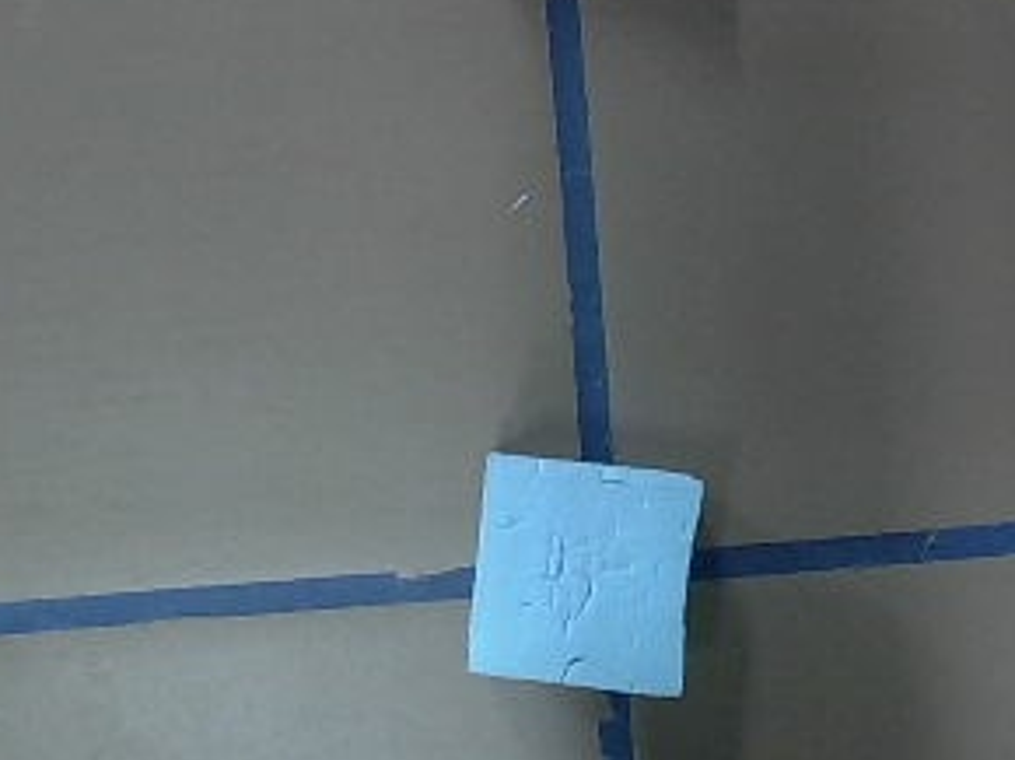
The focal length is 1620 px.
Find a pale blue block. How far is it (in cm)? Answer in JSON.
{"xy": [582, 544], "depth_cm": 45.5}
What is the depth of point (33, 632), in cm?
51.7
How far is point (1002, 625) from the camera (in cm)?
51.2
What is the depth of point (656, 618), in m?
0.46
